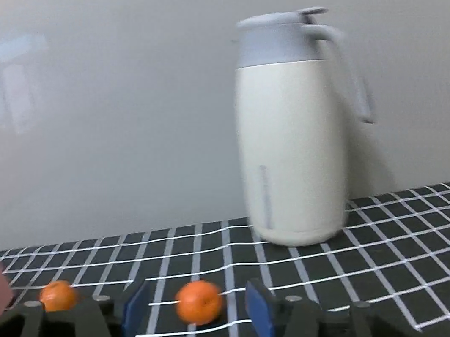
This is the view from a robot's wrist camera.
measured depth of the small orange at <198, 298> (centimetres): 25.9
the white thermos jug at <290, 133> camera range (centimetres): 30.6
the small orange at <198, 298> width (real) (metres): 0.040
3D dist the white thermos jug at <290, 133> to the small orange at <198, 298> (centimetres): 18.6
